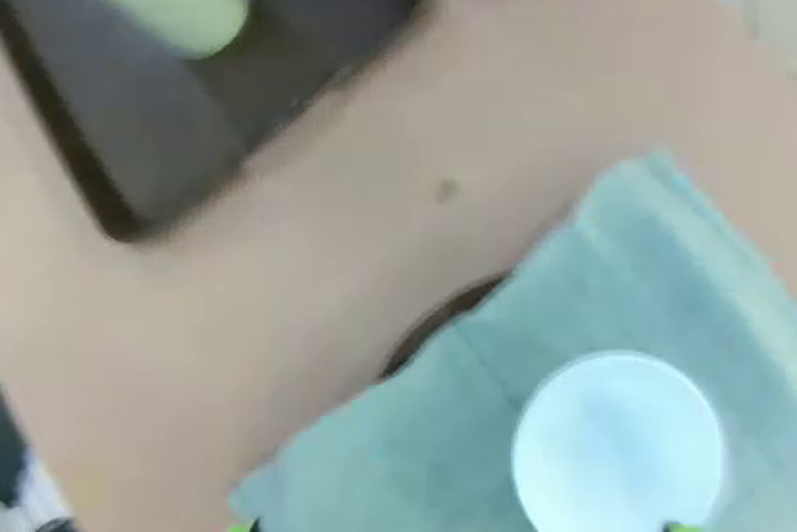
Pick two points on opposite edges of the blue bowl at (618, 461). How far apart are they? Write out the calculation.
Actual size ≈ 11.5 cm
Opposite edges: (532, 527), (699, 389)
Size in the image = √((699 - 532)² + (527 - 389)²) = 217 px
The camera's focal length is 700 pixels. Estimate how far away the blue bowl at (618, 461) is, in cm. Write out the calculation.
Distance = focal length · actual size / size in the image = 700 · 11.5 / 217 = 37.1 cm
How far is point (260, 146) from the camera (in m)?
0.445
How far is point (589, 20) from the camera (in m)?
0.434
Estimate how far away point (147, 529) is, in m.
0.442
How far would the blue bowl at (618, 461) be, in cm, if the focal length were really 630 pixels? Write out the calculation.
Distance = focal length · actual size / size in the image = 630 · 11.5 / 217 = 33.4 cm
